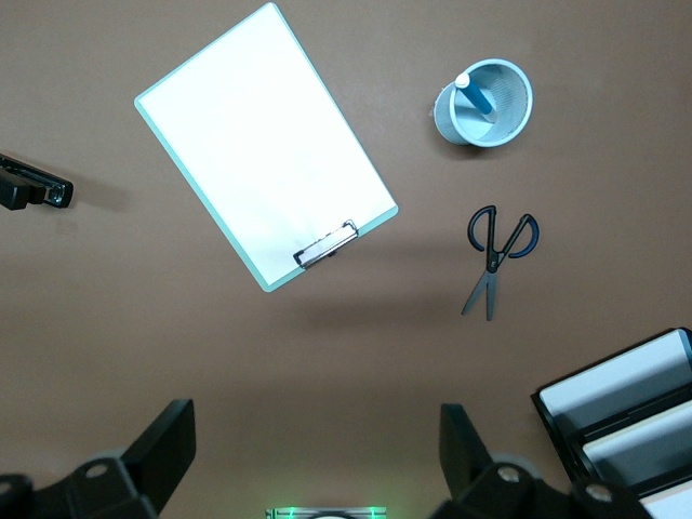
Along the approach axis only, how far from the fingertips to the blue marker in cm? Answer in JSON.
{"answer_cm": 28.9}
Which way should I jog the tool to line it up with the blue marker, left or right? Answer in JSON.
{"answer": "right"}
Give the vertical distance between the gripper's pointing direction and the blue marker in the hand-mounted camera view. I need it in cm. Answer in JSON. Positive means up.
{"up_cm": 21.0}
